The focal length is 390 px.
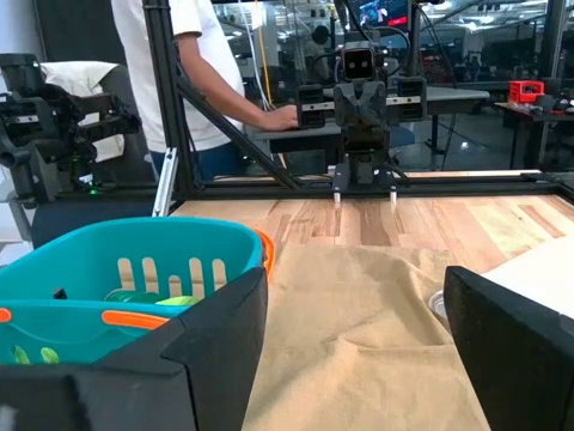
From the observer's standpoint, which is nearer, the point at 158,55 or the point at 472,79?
the point at 158,55

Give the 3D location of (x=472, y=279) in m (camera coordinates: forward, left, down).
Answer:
(0.090, -0.045, 0.016)

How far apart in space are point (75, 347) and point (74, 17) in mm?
3198

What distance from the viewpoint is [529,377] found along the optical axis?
6.5 cm

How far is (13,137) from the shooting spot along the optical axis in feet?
2.331

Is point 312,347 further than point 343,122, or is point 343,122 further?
point 343,122

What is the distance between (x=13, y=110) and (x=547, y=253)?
847 millimetres

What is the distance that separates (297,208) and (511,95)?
8.275 feet

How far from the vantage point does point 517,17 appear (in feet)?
10.288

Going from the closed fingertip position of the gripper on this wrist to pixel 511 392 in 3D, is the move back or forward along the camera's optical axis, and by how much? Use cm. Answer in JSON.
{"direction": "back", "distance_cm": 3.7}

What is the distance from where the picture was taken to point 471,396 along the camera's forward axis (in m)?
0.288

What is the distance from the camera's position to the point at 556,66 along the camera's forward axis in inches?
118.37

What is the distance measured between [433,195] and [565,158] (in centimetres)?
341.8

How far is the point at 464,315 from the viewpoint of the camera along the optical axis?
0.089 m

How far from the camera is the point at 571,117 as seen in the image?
79.12 inches

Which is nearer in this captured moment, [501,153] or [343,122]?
[343,122]

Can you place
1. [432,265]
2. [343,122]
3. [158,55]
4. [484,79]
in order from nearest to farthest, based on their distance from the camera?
[432,265] → [343,122] → [158,55] → [484,79]

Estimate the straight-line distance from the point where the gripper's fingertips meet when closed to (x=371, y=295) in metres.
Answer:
0.340

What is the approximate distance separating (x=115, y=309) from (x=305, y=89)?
16.61 inches

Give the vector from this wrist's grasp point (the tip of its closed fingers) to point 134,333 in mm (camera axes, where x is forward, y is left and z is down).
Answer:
(167, 124, 62)

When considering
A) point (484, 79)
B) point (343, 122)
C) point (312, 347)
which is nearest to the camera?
point (312, 347)

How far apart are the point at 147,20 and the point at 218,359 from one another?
765 millimetres

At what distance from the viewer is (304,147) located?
1.169 metres

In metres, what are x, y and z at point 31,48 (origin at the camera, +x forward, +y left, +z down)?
(2.789, 1.727, -1.135)

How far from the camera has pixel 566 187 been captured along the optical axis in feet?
2.231

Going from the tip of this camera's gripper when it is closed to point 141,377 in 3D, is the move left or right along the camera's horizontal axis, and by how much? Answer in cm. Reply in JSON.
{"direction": "left", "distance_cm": 3.8}

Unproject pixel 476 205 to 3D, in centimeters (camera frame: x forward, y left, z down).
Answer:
(67.1, -34.3, -1.8)
